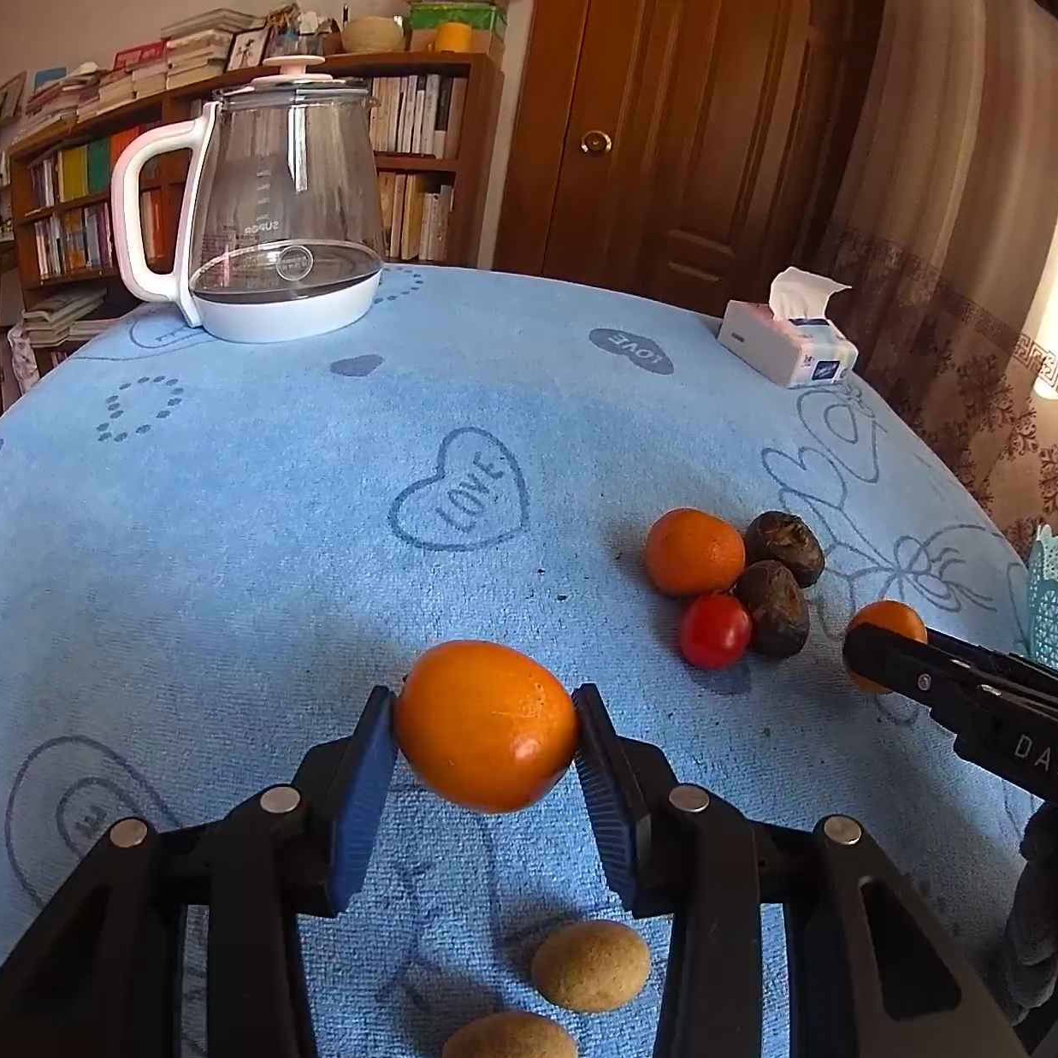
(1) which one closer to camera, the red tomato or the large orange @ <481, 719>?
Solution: The nearer one is the large orange.
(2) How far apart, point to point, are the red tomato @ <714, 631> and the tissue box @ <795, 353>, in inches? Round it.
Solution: I get 13 inches.
